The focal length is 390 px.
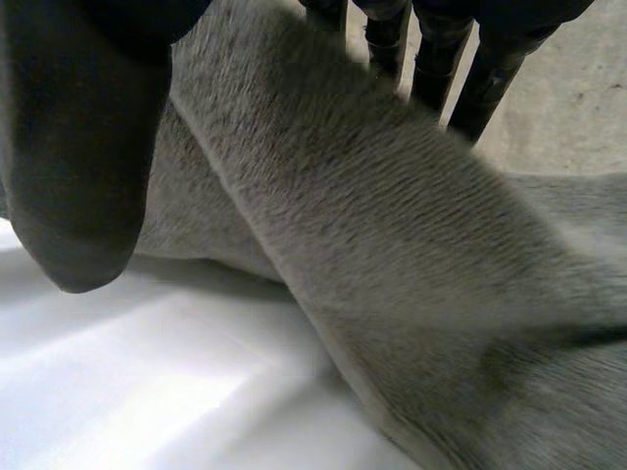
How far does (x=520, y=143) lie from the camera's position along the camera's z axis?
58.1cm

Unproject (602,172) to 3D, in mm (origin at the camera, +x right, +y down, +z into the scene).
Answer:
(404, -81, 527)

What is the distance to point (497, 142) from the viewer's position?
60.0cm

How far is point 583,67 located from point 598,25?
49mm

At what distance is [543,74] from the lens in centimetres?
54.2

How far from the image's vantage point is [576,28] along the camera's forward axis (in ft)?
1.668

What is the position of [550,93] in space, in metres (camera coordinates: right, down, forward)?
(0.341, -0.197, 0.543)

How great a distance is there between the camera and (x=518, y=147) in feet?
1.917

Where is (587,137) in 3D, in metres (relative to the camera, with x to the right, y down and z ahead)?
(0.384, -0.131, 0.530)

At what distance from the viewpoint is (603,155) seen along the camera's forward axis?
523 millimetres

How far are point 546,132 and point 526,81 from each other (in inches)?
3.13

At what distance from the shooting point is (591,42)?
0.503m

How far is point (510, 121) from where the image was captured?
58.1cm

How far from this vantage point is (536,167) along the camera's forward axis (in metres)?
0.576
